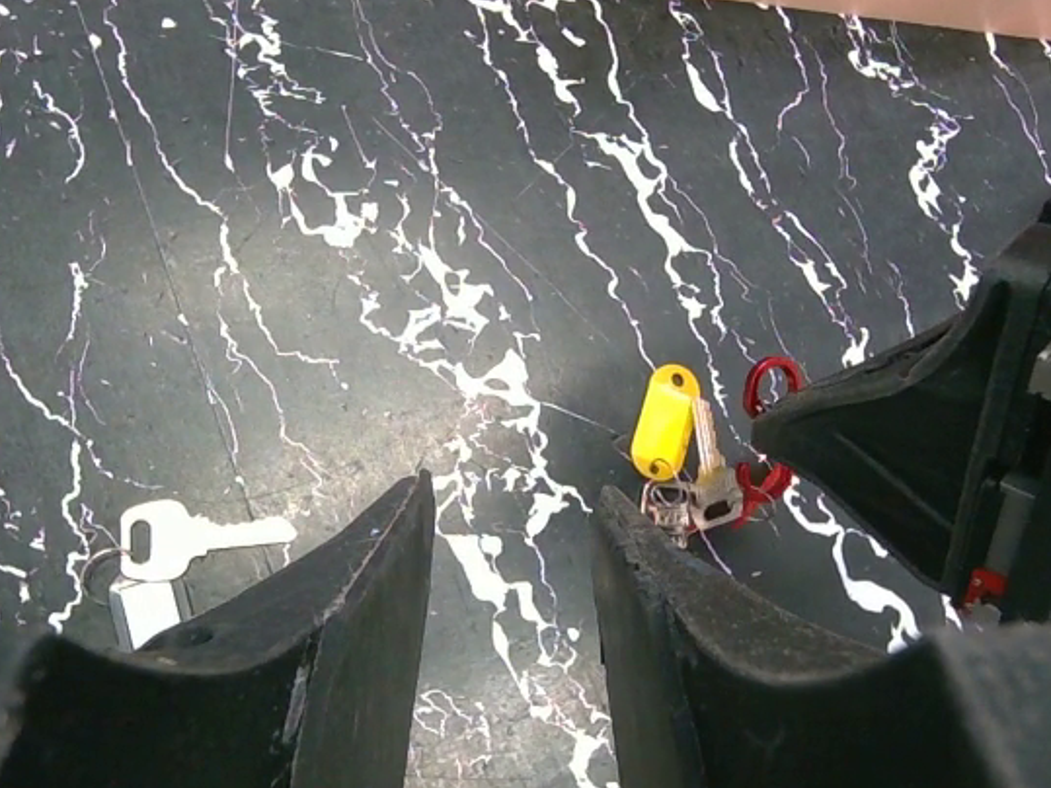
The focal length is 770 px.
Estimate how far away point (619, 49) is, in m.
0.344
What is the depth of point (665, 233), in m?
0.326
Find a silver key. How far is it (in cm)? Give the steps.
Location: (184, 537)
Opposite edges: (121, 540), (291, 540)
Span in the image = 291 - 121 = 170 px
True span ≈ 5.2 cm
Depth = focal length * true span / span in the image = 770 * 5.2 / 170 = 23.6 cm
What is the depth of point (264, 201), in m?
0.280
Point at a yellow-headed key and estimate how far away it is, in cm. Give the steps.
Location: (663, 428)
Opposite edges: (649, 478), (683, 366)
Span in the image = sqrt((683 - 649)^2 + (478 - 366)^2) = 117 px
True span ≈ 4.9 cm
Depth = focal length * true span / span in the image = 770 * 4.9 / 117 = 32.2 cm
